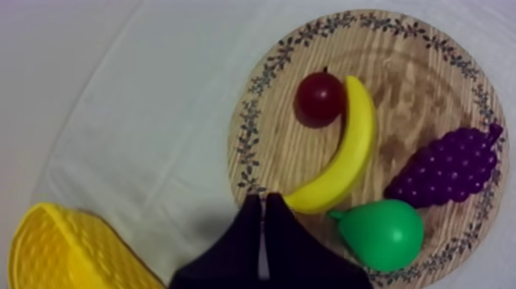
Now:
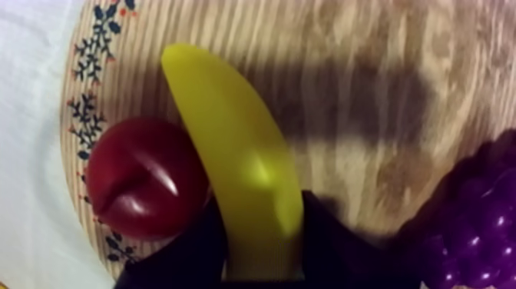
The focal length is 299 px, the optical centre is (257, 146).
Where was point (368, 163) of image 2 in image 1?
[374, 144]
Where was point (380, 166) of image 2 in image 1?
[380, 146]
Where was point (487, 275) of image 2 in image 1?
[432, 188]
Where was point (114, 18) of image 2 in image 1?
[272, 71]
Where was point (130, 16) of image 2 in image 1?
[280, 71]
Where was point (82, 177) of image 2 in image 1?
[239, 137]
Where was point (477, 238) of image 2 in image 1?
[423, 168]
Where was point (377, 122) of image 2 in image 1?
[378, 127]
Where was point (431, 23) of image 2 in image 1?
[404, 87]
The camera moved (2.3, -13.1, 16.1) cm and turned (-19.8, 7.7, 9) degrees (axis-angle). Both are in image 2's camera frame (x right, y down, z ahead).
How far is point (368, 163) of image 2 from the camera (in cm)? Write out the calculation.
Same point in image 1: (374, 144)
Lens distortion: too large to triangulate
Depth ≈ 13.4 cm
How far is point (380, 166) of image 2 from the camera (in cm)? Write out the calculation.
Same point in image 1: (380, 146)
Lens distortion: too large to triangulate
Depth ≈ 13.4 cm
